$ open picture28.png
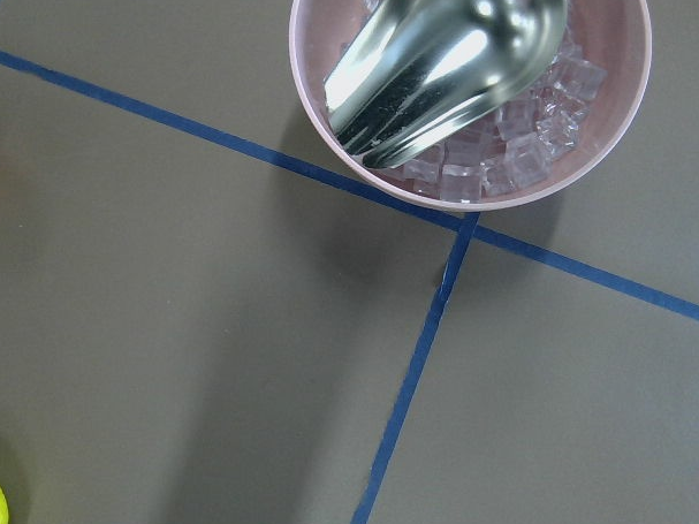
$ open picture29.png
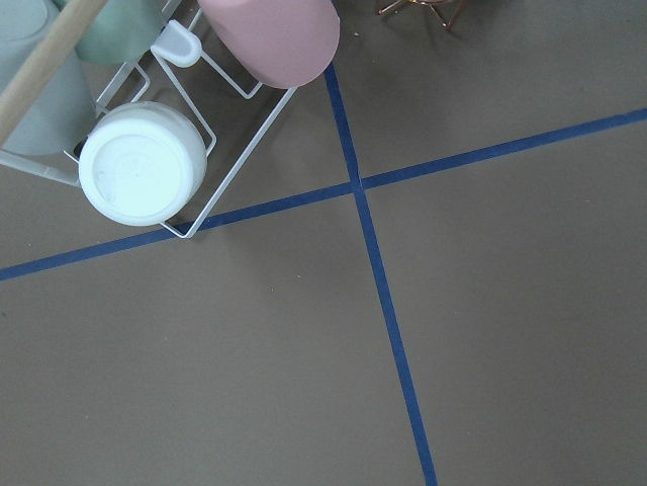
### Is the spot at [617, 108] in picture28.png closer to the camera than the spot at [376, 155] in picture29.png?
Yep

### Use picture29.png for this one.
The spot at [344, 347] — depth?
Approx. 40.4 centimetres

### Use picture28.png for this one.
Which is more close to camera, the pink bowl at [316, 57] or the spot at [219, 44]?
The pink bowl at [316, 57]

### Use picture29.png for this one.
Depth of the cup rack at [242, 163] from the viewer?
Approx. 40.7 centimetres

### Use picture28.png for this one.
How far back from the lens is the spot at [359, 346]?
Approx. 37.0 centimetres

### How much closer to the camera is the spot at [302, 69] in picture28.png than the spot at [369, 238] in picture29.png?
9.9 centimetres

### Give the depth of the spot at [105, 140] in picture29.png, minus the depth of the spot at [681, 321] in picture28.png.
-12.3 centimetres

